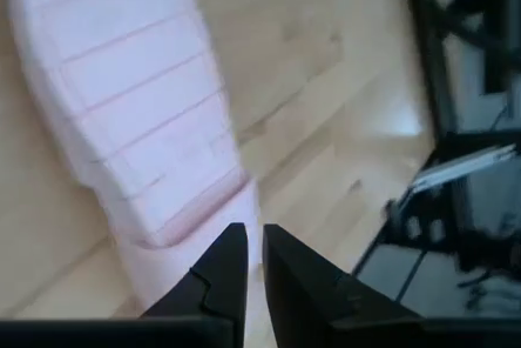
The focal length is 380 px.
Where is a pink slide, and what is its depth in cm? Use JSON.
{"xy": [112, 37], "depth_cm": 18.8}
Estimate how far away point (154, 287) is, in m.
0.232
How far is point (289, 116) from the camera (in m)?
0.374
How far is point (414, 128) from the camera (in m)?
0.573
